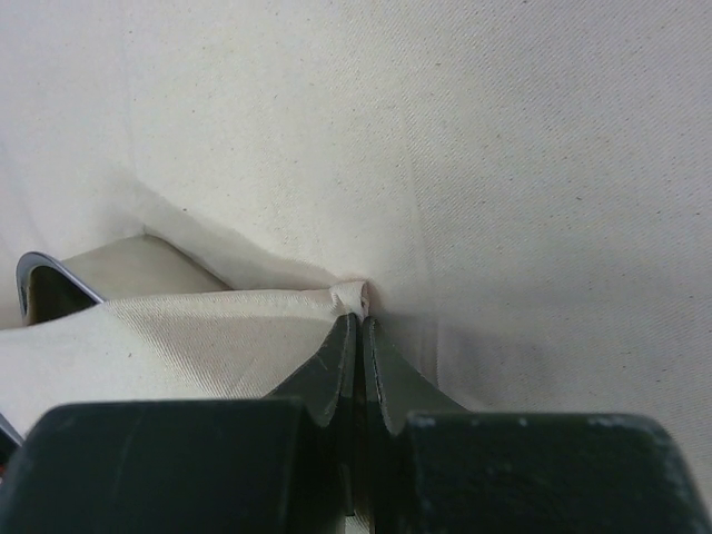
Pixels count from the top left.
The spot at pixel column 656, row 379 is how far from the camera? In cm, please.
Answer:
Approx. 11 cm.
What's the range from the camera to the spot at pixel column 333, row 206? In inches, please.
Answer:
Approx. 5 in.
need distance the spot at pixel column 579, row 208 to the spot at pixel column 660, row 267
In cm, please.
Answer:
Approx. 2 cm.
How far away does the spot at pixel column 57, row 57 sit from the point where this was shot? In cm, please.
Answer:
Approx. 18 cm.
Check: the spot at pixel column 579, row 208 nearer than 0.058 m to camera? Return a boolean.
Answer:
False
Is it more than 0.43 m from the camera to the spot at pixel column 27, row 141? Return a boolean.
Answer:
False
